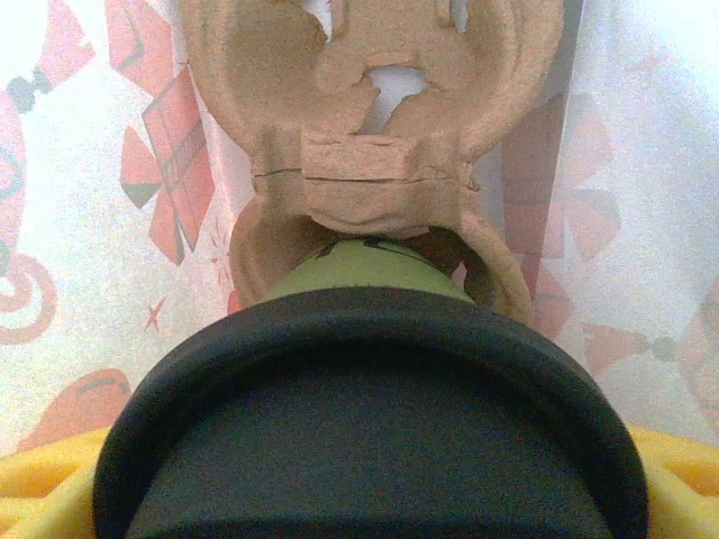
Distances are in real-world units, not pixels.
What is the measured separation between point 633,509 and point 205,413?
0.065 m

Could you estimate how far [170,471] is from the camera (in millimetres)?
58

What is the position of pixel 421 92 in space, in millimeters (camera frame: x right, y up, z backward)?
(21, 62, -149)

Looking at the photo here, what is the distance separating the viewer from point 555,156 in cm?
15.9

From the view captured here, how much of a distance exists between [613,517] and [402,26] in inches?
5.63

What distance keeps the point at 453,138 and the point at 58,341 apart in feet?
0.330

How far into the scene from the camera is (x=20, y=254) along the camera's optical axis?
8.0cm

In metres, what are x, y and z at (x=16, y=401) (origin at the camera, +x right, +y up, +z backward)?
(-0.061, -0.023, -0.077)

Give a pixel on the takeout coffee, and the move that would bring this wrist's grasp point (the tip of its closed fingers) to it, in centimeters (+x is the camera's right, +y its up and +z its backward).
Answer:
(371, 417), offset (0.0, 1.6, 3.7)

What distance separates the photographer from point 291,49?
13.8cm

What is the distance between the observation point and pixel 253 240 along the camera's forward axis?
12.7cm

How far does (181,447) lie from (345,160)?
0.078 m

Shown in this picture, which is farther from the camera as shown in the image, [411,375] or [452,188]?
[452,188]

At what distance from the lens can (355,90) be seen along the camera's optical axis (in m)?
0.148

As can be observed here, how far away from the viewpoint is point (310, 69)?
145mm

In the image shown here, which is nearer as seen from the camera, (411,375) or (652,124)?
(411,375)

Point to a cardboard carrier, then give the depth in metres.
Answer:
(382, 147), 0.113 metres

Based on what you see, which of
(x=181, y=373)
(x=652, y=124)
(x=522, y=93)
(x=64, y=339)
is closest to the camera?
(x=181, y=373)

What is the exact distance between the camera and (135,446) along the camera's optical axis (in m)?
0.064
